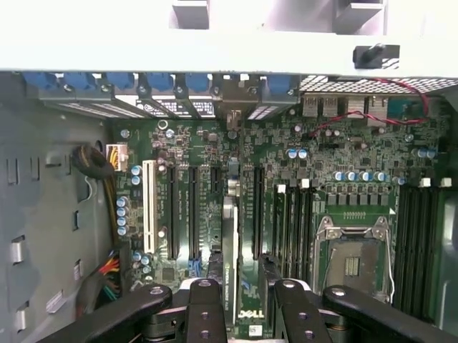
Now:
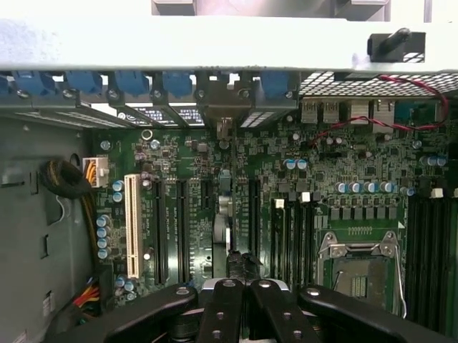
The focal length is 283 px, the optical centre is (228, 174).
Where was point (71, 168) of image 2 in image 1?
[97, 153]
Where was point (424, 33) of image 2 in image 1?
[398, 46]
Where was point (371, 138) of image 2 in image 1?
[367, 131]
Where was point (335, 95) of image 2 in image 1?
[334, 91]
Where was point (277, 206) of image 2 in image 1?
[279, 191]
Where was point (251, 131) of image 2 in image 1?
[257, 123]
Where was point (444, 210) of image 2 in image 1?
[431, 198]
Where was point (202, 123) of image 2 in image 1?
[213, 114]
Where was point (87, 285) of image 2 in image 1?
[109, 257]
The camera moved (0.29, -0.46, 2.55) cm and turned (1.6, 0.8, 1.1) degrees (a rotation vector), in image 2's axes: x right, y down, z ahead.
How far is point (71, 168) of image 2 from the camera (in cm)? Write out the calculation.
Same point in image 1: (97, 153)
Lens distortion: small
Without the rotation = (97, 153) rotated by (-1.6, -0.8, -1.1) degrees = (92, 163)
Parallax in x = 92 - 71 = 21 px
Pixels from centre = 92 - 228 = -136 px
Depth = (focal length * move right - pixels from centre * move ahead) / parallax = (283 * 0.29 - (-136) * 2.55) / 21 = (82.07 - (-346.8)) / 21 = 428.87 / 21 = 20.4 cm
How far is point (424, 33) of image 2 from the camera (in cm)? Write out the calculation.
Same point in image 1: (398, 46)
Lens distortion: small
Without the rotation = (398, 46) rotated by (-1.6, -0.8, -1.1) degrees = (388, 53)
Parallax in x = 388 - 424 = -36 px
Pixels from centre = 388 - 228 = 160 px
Depth = (focal length * move right - pixels from centre * move ahead) / parallax = (283 * 0.29 - 160 * 2.55) / (-36) = (82.07 - 408) / (-36) = -325.93 / (-36) = 9.1 cm
